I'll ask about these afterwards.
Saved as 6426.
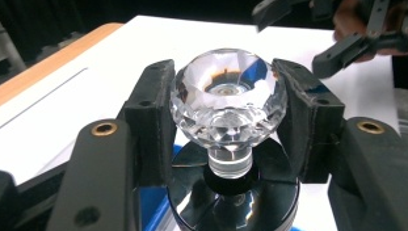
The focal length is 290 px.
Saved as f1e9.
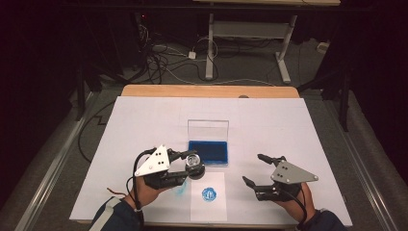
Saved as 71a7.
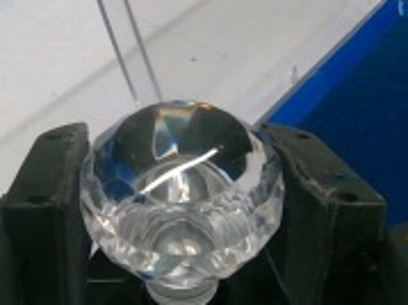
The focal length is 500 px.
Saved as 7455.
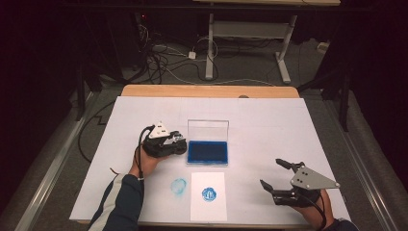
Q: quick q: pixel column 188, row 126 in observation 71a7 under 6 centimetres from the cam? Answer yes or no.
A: no
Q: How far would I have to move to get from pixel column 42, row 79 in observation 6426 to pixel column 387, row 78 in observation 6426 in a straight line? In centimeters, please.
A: 50.5 centimetres
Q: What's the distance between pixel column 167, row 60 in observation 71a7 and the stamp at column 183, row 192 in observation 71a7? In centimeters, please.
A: 13.9 centimetres
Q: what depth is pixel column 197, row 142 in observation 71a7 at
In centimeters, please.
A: 8.8 centimetres
